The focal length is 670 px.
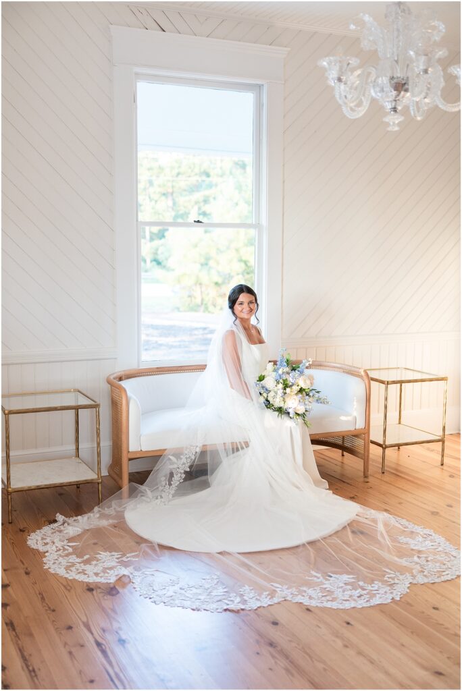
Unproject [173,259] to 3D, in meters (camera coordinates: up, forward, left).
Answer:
(0.66, 5.13, 0.44)

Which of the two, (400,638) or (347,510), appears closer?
(400,638)

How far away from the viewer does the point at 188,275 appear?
17.0ft

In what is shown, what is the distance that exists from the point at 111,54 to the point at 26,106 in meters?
0.72

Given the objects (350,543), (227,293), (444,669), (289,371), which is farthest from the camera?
(227,293)

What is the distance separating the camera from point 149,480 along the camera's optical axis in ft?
13.9

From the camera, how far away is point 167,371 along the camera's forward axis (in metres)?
4.94

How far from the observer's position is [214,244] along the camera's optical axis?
525 centimetres

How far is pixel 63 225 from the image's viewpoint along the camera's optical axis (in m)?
4.67

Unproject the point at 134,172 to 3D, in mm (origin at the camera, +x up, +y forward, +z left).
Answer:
(1253, 4848, 701)

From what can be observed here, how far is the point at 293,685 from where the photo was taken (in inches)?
94.7

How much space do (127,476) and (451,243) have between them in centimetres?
372

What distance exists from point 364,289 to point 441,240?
962 mm

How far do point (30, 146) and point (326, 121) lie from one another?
2366 mm

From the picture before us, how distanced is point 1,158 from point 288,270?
2.31m

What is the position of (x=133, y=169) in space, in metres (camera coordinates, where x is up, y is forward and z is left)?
(1.27, 4.84, 0.71)

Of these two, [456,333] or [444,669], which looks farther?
[456,333]

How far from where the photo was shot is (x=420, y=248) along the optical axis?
600 centimetres

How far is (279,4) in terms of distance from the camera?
4785 mm

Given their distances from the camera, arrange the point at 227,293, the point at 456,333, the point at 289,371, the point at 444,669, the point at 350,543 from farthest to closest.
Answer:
the point at 456,333, the point at 227,293, the point at 289,371, the point at 350,543, the point at 444,669

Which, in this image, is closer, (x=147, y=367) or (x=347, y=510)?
(x=347, y=510)

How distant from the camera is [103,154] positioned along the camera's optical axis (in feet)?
15.6

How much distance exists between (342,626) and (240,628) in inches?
16.8
